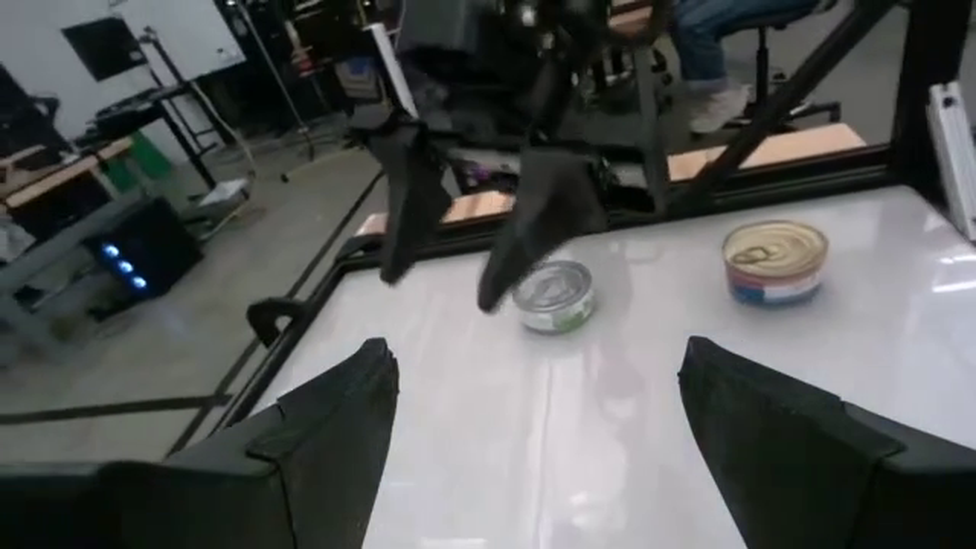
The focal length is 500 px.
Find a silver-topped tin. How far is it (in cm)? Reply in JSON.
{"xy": [552, 295], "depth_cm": 51.6}
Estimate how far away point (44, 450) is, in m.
2.12
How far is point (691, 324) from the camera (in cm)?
46.7
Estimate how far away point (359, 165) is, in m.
4.04
